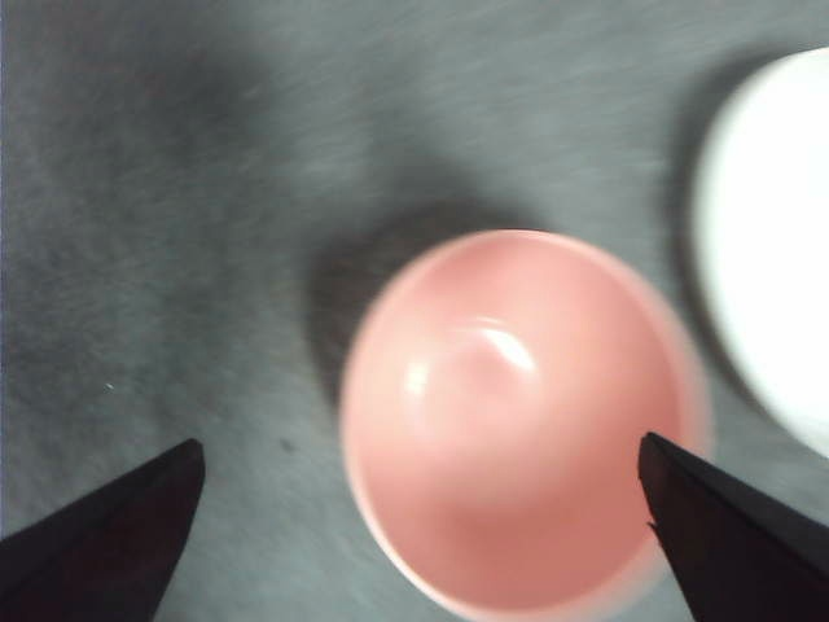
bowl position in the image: (512, 417)
